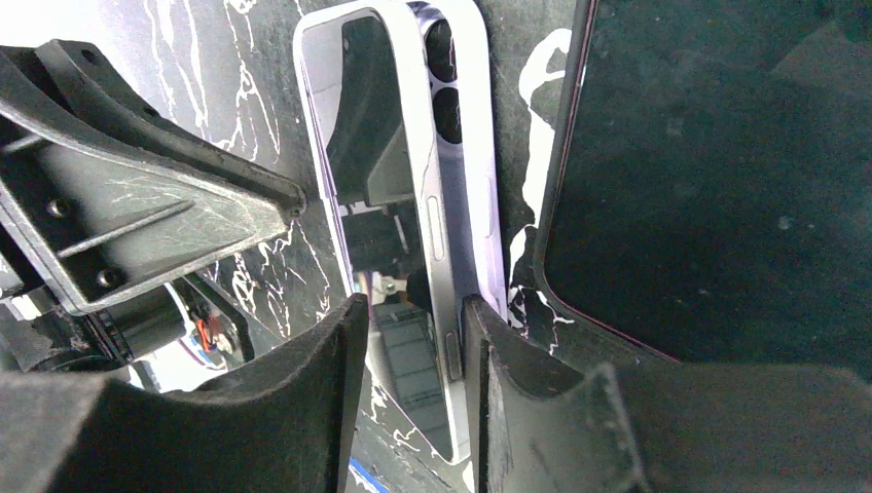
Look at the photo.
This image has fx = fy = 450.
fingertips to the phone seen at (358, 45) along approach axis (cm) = 3.7
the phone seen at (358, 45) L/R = left
